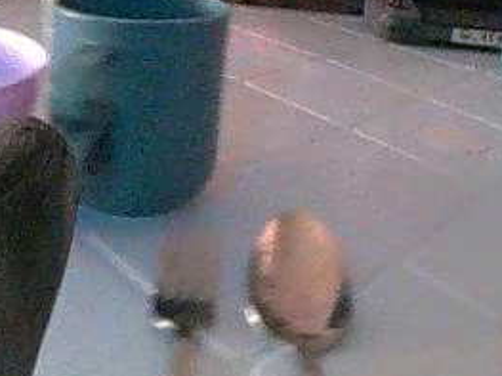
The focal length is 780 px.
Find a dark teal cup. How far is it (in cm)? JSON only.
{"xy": [136, 73], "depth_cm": 30.5}
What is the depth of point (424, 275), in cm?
32.9
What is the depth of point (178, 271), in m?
0.299
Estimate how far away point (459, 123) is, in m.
0.532
